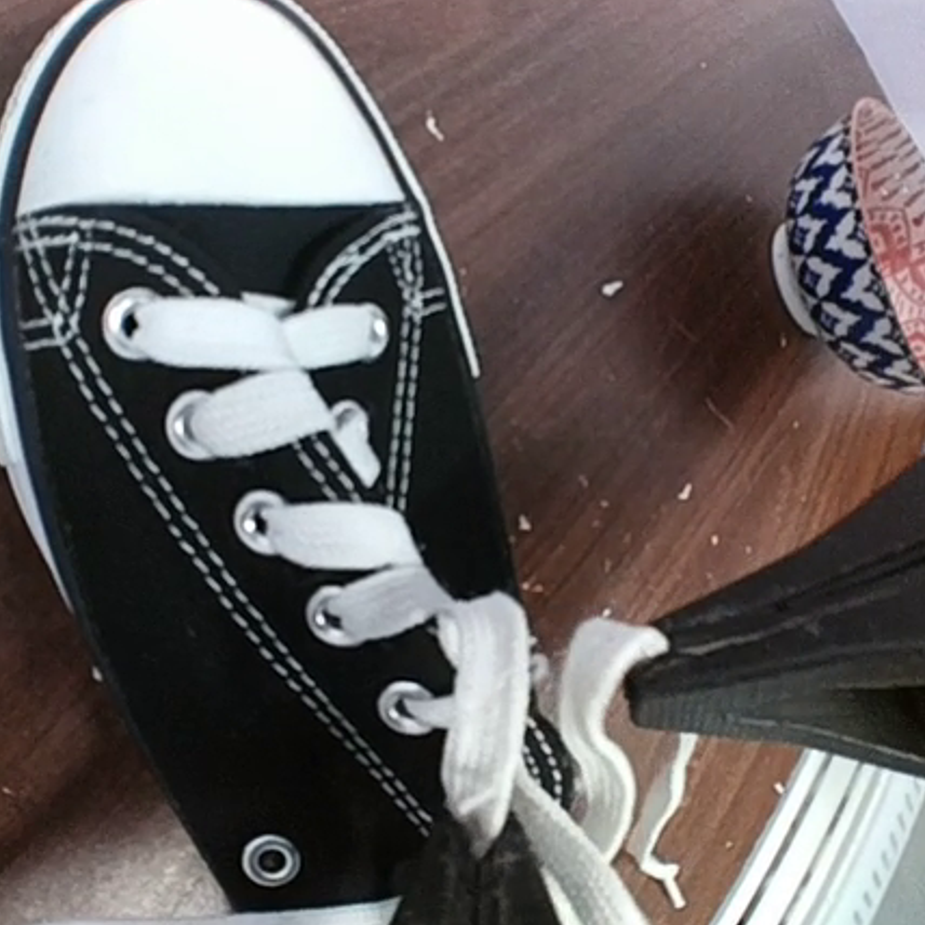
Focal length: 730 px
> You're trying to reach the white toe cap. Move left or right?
left
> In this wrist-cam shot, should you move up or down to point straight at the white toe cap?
up
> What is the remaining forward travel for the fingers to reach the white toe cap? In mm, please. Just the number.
51
